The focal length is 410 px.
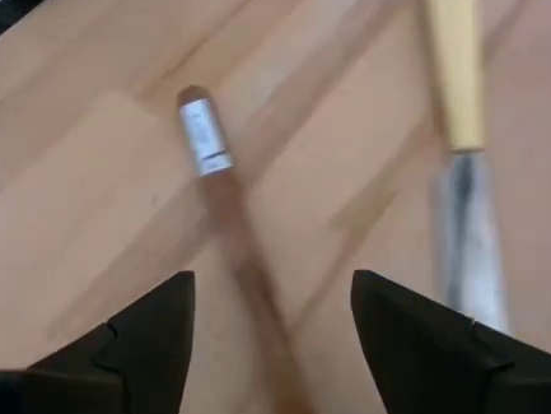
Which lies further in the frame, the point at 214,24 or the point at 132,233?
the point at 214,24

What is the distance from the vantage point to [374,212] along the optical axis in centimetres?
16.3

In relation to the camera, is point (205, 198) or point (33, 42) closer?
point (205, 198)

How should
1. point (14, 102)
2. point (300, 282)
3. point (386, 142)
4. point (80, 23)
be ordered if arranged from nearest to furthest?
point (300, 282), point (386, 142), point (14, 102), point (80, 23)

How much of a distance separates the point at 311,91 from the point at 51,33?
157mm

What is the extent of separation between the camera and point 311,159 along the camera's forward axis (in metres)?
0.177

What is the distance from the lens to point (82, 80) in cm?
20.8

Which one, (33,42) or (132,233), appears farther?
(33,42)

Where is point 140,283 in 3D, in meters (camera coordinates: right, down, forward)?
(-0.052, 0.030, 0.155)

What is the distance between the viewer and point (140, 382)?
0.202 feet

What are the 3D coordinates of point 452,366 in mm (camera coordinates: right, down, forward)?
(28, 25, 68)

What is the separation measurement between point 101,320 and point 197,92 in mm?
114

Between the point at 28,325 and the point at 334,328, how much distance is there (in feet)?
0.378

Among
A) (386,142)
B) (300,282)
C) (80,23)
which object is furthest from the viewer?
(80,23)

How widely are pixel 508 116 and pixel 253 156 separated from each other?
4.16 inches

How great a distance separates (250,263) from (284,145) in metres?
0.055

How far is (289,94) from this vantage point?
0.194 meters

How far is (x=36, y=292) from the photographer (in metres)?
0.155

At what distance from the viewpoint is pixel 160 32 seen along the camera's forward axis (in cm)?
22.1

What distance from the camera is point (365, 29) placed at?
21.1 centimetres

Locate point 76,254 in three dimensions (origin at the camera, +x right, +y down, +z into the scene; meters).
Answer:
(-0.082, 0.019, 0.162)

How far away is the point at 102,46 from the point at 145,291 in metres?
0.145

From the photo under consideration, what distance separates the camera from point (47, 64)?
8.50 inches
